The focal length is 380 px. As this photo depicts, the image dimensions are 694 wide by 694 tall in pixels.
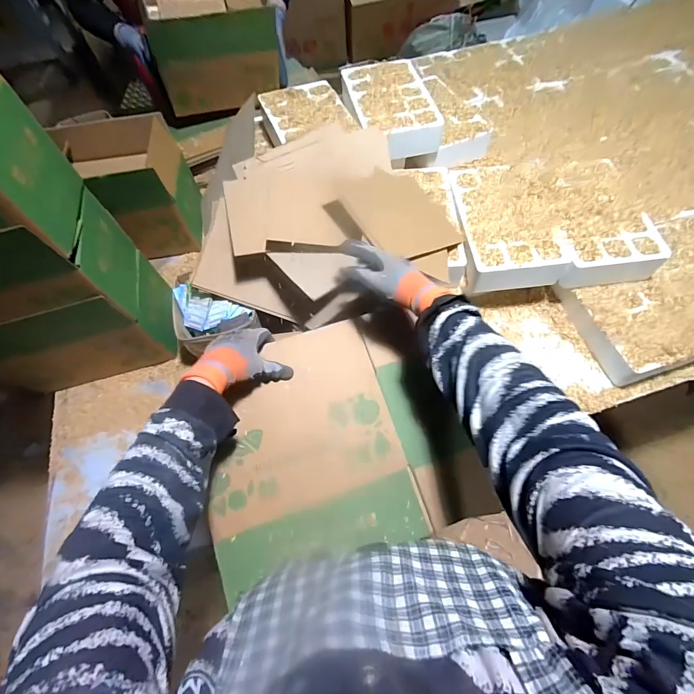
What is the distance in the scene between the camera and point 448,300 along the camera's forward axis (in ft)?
1.55

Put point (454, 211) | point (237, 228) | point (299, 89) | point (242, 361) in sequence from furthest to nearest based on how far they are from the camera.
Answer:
point (299, 89) > point (454, 211) > point (237, 228) > point (242, 361)

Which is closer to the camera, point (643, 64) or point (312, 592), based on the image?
point (312, 592)

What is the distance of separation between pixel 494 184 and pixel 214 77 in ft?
2.44

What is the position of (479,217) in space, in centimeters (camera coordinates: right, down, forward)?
(28.1, -27.4, 80.5)

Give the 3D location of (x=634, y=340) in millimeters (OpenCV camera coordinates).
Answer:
(547, -13, 721)

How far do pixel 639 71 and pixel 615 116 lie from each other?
233mm

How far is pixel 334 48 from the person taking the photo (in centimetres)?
214.5

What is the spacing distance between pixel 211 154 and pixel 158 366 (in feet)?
2.07

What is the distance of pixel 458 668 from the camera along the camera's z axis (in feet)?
0.76

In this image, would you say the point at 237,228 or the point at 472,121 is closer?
the point at 237,228

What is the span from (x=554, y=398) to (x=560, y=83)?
1212 mm

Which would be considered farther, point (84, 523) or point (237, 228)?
point (237, 228)

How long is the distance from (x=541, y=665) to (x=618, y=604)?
0.06 m

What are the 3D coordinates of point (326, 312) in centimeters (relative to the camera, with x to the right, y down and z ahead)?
(-3.5, -5.9, 64.0)

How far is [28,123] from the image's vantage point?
0.55 metres

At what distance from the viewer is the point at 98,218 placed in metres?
0.68

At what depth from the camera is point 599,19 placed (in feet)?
4.36

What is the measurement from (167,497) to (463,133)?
3.268 ft

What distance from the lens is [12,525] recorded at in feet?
5.64

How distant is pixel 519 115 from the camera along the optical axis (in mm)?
1075

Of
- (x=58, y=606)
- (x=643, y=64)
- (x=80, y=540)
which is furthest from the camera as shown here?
(x=643, y=64)

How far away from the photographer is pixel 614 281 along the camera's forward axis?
2.522 feet
